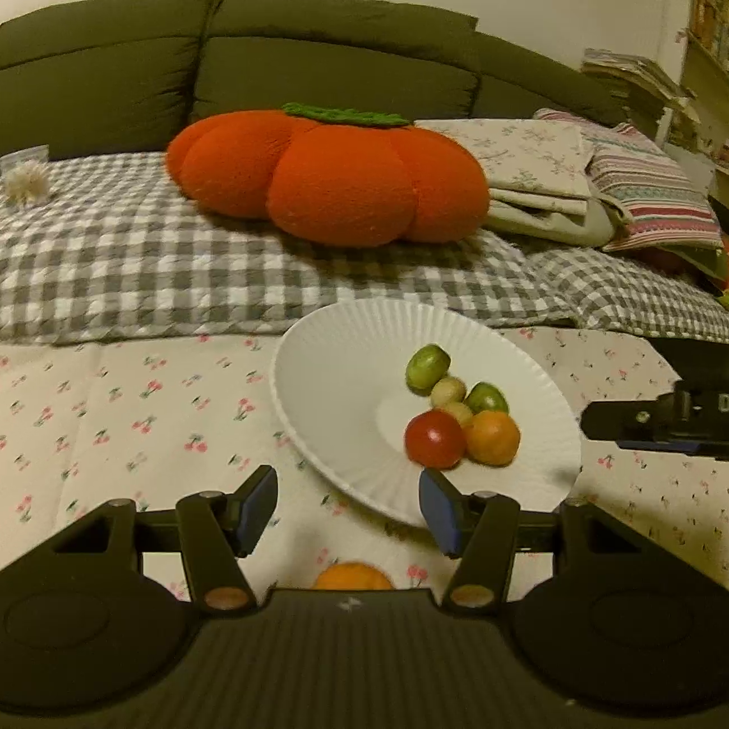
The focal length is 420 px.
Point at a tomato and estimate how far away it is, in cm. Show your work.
Pixel: (433, 436)
Edge pixels: (404, 439), (465, 439)
Span in the image = 465 − 404 = 61 px
True span ≈ 3.7 cm
Depth = focal length × true span ÷ span in the image = 420 × 3.7 ÷ 61 = 25.5 cm
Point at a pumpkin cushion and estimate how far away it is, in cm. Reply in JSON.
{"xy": [331, 183], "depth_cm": 30.5}
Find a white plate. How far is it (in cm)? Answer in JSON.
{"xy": [346, 406], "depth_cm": 26.8}
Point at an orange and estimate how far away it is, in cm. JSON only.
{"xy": [493, 434], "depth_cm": 23.5}
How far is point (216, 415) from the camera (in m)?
0.263
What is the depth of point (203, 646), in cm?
4.7
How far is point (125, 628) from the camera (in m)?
0.047
